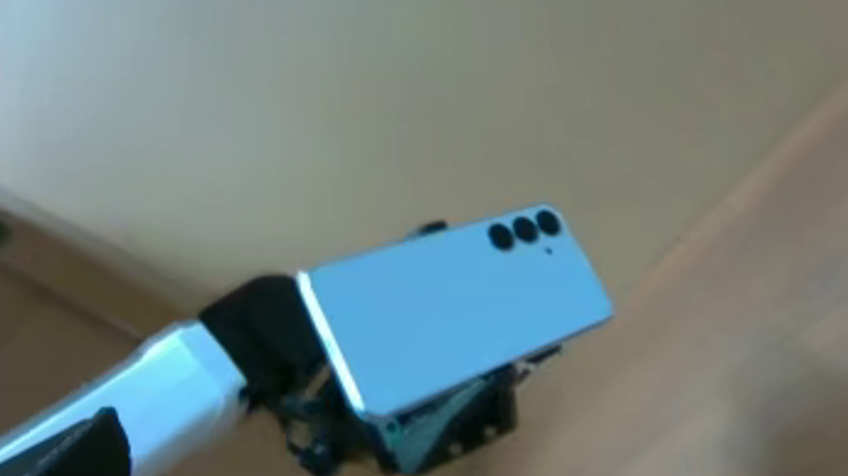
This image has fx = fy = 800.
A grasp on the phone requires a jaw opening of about 2.6 inches.
